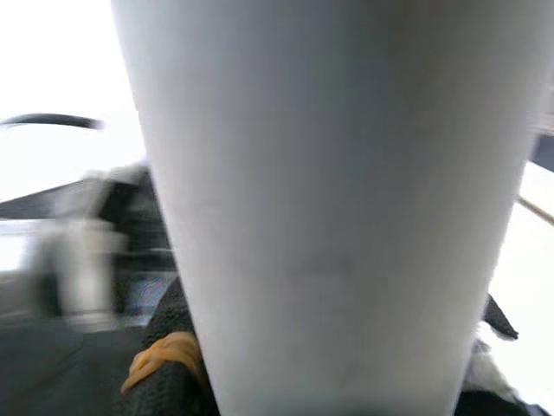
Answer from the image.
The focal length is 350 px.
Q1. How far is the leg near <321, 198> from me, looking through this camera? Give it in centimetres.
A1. I'd say 4.9 cm.

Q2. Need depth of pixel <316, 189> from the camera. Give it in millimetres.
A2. Approximately 49 mm.

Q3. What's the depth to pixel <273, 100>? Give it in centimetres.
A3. Roughly 4.6 cm.

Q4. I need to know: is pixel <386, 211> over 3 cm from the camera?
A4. yes

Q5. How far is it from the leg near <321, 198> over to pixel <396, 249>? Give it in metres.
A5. roughly 0.013 m

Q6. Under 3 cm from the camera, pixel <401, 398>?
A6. no

